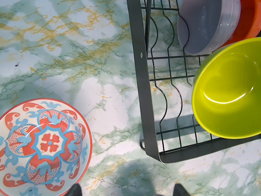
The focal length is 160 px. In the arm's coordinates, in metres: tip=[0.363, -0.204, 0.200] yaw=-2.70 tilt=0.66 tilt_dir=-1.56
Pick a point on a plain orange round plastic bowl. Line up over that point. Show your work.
Plain orange round plastic bowl: pixel (250, 10)
Where the gripper would land: (90, 148)
Offset right in the picture ≈ 0.240 m
Offset up in the picture ≈ 0.210 m
Picture right, in the arm's axes = (cos(yaw), sin(yaw)) = (cos(-2.70), sin(-2.70)) = (-0.904, -0.427)
Picture up, in the arm's axes = (-sin(yaw), cos(yaw)) = (0.427, -0.904)
Move = offset right · picture right + offset up · picture up = 0.240 · (-0.904, -0.427) + 0.210 · (0.427, -0.904) = (-0.127, -0.292) m
Target = tip + move = (0.363, -0.204) + (-0.127, -0.292) = (0.236, -0.496) m
Distance to move = √((-0.127)² + (-0.292)²) = 0.318 m
Lined up before the move (within 0.02 m)? 0.318 ≥ 0.02, so no
